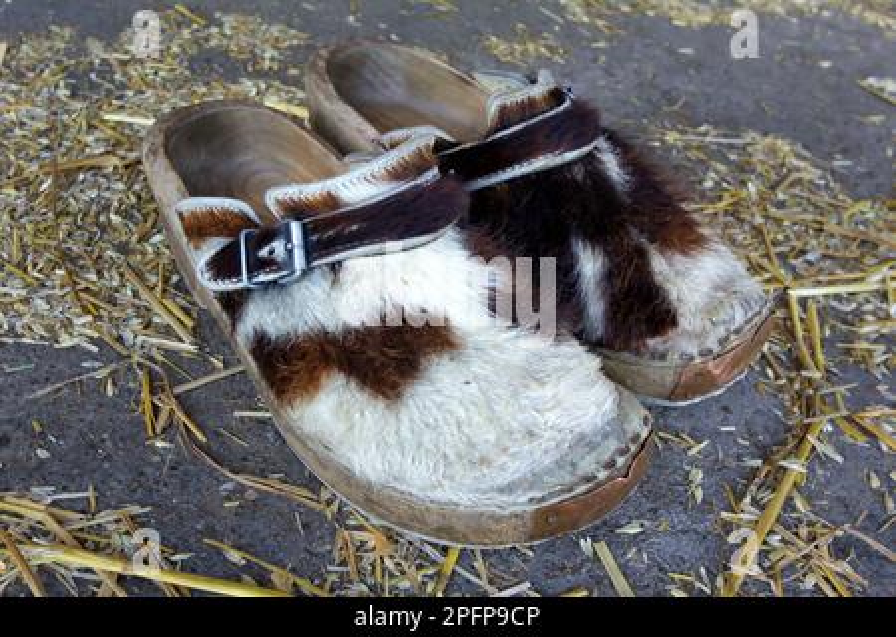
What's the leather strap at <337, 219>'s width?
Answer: 3.2 cm
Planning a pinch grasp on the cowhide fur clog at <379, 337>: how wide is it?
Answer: 12.1 cm
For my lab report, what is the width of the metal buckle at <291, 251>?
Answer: 2.7 cm
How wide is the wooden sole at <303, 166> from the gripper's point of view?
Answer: 10.8 cm
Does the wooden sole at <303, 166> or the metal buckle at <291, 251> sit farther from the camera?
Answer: The wooden sole
